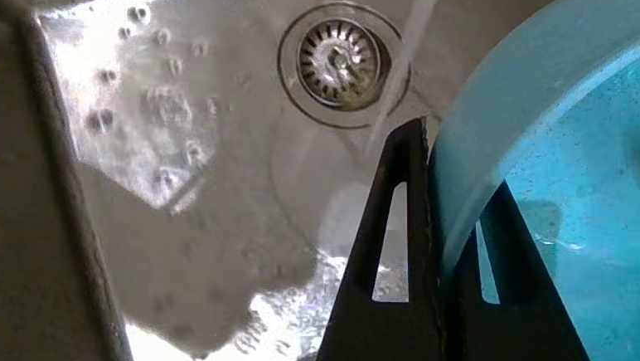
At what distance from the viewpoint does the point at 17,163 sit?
35.7 centimetres

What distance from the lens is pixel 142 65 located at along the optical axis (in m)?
0.45

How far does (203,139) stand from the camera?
0.44 m

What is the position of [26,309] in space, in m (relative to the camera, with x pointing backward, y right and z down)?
(-0.308, -0.155, 0.069)

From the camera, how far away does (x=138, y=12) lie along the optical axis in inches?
17.82

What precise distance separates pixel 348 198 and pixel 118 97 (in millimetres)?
197

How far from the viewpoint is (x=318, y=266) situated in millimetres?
429

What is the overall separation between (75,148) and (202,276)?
0.448ft

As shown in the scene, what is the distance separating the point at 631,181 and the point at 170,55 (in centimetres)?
38.2

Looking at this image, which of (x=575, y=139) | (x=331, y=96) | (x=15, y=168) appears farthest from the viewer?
(x=331, y=96)

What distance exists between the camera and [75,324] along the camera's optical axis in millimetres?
365

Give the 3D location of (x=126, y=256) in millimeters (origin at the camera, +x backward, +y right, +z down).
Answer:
(-418, -140, 55)

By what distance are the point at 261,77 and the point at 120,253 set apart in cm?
17.4

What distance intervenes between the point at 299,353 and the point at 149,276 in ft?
0.41

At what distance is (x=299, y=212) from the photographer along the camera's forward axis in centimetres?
43.6

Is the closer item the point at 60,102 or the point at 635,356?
the point at 635,356

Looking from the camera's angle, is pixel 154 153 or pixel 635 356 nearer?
pixel 635 356

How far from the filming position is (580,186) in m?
0.15

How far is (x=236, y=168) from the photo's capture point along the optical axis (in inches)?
17.25

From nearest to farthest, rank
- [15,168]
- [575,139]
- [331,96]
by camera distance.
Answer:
[575,139]
[15,168]
[331,96]

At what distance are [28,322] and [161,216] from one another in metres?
0.14

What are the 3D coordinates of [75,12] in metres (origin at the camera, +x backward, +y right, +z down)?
(-0.448, -0.192, -0.134)

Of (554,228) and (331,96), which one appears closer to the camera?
(554,228)
